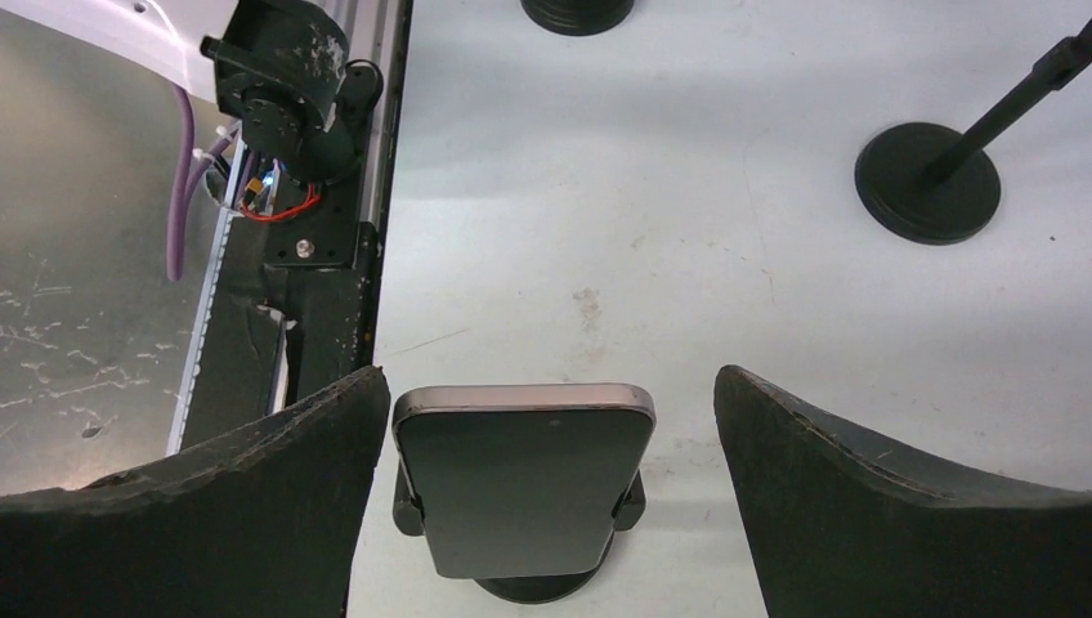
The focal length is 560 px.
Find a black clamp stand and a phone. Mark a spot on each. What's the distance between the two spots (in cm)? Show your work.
Black clamp stand: pixel (926, 173), depth ≈ 45.5 cm
Phone: pixel (520, 453), depth ≈ 15.8 cm
Gap in the image plane ≈ 35.5 cm
Depth gap = 45.5 - 15.8 = 29.7 cm
Straight-line distance = sqrt(gap in the image plane^2 + depth gap^2) = sqrt(35.5^2 + 29.7^2) = 46.3 cm
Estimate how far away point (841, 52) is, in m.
0.519
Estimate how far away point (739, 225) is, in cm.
45.7
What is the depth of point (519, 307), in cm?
43.5
